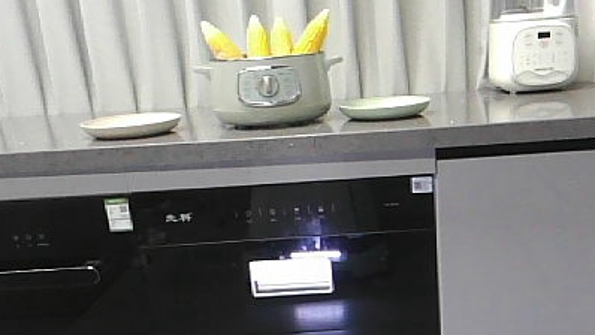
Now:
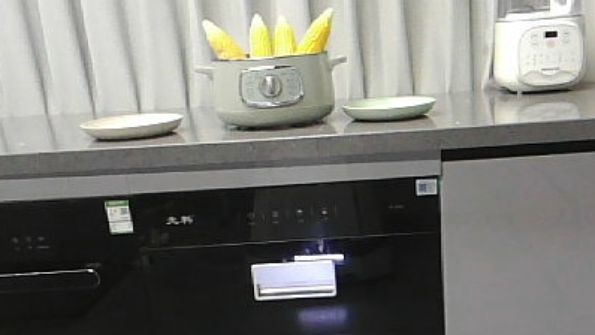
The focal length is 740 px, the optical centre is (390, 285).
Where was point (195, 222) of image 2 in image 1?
[193, 220]
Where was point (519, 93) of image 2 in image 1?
[513, 93]
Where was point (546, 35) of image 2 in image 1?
[539, 35]
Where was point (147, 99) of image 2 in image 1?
[145, 99]
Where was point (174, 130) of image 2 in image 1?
[172, 130]
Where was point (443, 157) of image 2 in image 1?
[437, 156]
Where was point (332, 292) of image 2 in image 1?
[329, 289]
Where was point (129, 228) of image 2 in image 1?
[128, 226]
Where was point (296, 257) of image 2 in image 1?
[293, 255]
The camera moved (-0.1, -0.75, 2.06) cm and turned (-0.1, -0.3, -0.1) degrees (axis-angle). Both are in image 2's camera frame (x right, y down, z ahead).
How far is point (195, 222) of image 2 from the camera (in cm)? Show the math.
Match in image 1: (193, 220)
Lens distortion: small
With the camera's turn undone = (193, 220) rotated by (0.1, 0.3, 0.1) degrees = (197, 218)
Disparity in y = 218 - 222 = -4 px, too small to triangulate
Estimated depth ≈ 142.8 cm
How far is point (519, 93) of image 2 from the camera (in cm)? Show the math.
Match in image 1: (513, 93)
Lens distortion: small
With the camera's turn undone = (513, 93) rotated by (0.1, 0.3, 0.1) degrees = (517, 92)
Disparity in x = 517 - 519 = -2 px, too small to triangulate
Estimated depth ≈ 178.9 cm
